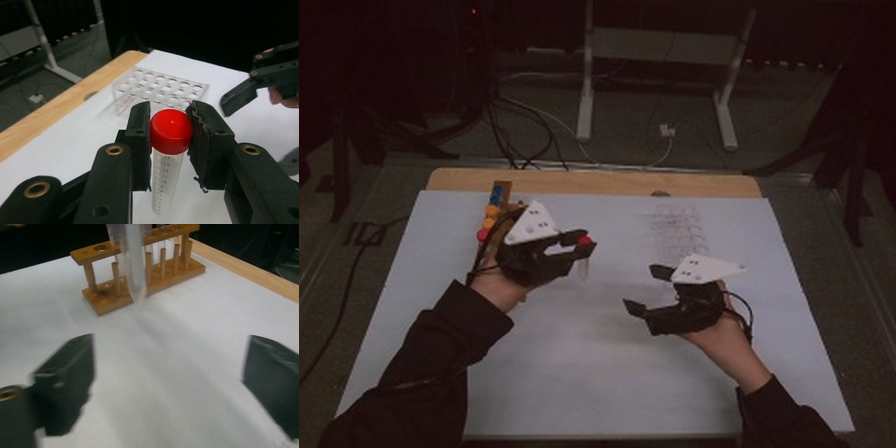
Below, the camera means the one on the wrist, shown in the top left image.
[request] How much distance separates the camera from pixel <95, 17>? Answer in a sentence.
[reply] The camera sees pixel <95, 17> at a depth of 246 centimeters.
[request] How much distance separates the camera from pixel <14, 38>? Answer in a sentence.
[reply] The camera sees pixel <14, 38> at a depth of 147 centimeters.
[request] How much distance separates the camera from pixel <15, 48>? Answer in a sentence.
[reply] The camera sees pixel <15, 48> at a depth of 150 centimeters.
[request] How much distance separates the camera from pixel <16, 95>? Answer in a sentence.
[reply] The camera sees pixel <16, 95> at a depth of 153 centimeters.
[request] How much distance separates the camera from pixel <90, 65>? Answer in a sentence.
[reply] The camera sees pixel <90, 65> at a depth of 180 centimeters.
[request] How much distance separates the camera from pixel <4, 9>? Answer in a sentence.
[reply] The camera sees pixel <4, 9> at a depth of 163 centimeters.
